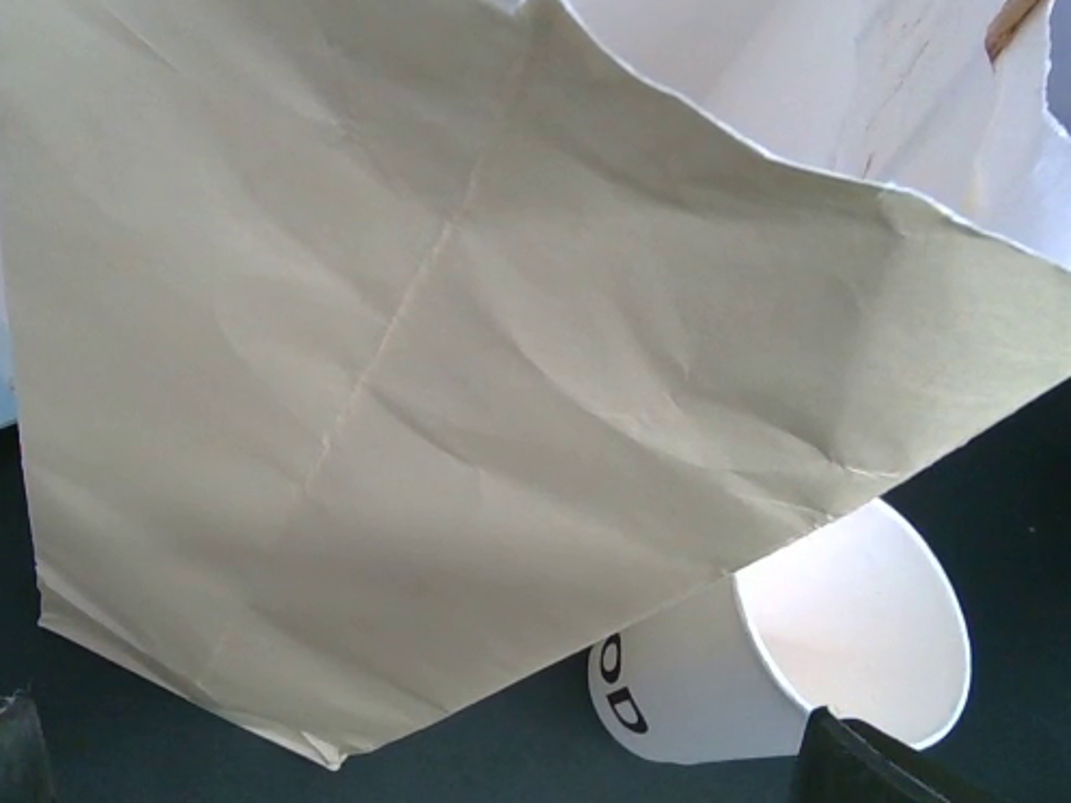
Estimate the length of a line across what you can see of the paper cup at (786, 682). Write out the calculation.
Physical size: about 12.1 cm
Opposite edges: (643, 756), (954, 596)
Apparent size = sqrt((954 - 643)^2 + (756 - 596)^2) = 350 px
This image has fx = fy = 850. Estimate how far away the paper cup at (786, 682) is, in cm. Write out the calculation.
Depth = focal length * physical size / apparent size = 850 * 12.1 / 350 = 29.4 cm
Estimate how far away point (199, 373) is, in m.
0.130
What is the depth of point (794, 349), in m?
0.079
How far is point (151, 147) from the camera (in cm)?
9.7
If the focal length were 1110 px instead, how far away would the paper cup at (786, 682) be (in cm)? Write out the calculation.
Depth = focal length * physical size / apparent size = 1110 * 12.1 / 350 = 38.4 cm
